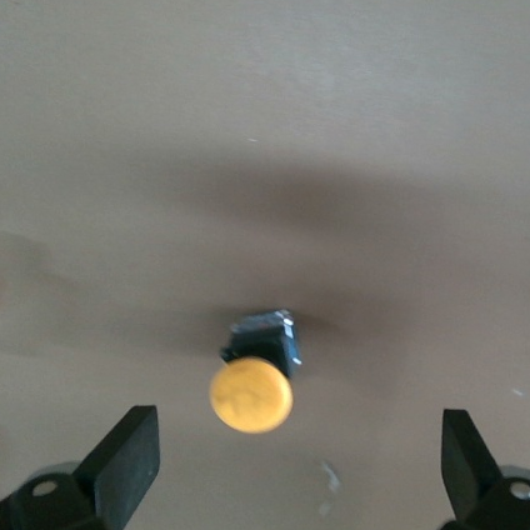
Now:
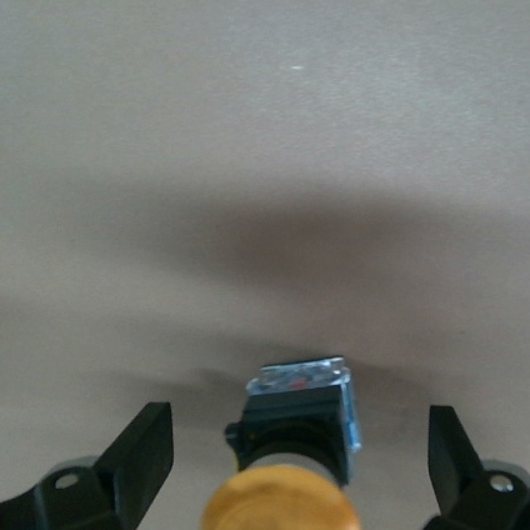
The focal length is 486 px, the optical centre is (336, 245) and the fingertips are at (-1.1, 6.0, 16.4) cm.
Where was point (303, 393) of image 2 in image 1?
[264, 330]
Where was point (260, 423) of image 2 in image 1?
[239, 347]
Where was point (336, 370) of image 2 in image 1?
[284, 318]
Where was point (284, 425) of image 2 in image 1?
[252, 347]
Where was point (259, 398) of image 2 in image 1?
[238, 334]
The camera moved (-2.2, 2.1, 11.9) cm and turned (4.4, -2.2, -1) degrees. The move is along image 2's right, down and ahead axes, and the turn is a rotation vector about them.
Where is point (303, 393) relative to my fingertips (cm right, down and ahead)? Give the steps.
In image 1: (264, 330)
Lens distortion: small
Without the rotation = (264, 330) rotated by (-4.4, 2.2, 1) degrees = (280, 367)
Parallax in y = 367 - 393 = -26 px
Pixels from centre = 367 - 245 = 122 px
Depth = (focal length * move down - pixels from centre * move ahead) / parallax = (486 * 2.1 - 122 * 11.9) / (-26) = (1020.6 - 1451.8) / (-26) = -431.2 / (-26) = 16.6 cm
Right of the camera = (x - centre x) * depth / focal length = (303 - 336) * 16.6 / 486 = -1.1 cm
Down from the camera = (y - centre y) * depth / focal length = (393 - 245) * 16.6 / 486 = 5.1 cm
Offset = (right, down, depth) - fingertips = (-1.1, 5.1, 16.6) - (-1.1, 6.0, 16.4) = (0.0, -0.9, 0.2) cm
Is that point where the fingertips would close? yes
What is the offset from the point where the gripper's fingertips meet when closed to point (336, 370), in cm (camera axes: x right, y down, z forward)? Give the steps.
In image 1: (284, 318)
Lens distortion: small, but the parallax is too slight for a reliable depth
Depth: about 17.8 cm
Right of the camera = (x - centre x) * depth / focal length = (336 - 336) * 17.8 / 486 = 0.0 cm
Down from the camera = (y - centre y) * depth / focal length = (370 - 245) * 17.8 / 486 = 4.6 cm
Offset = (right, down, depth) - fingertips = (0.0, 4.6, 17.8) - (-1.1, 6.0, 16.4) = (1.1, -1.4, 1.4) cm
Is that point where the fingertips would close? no
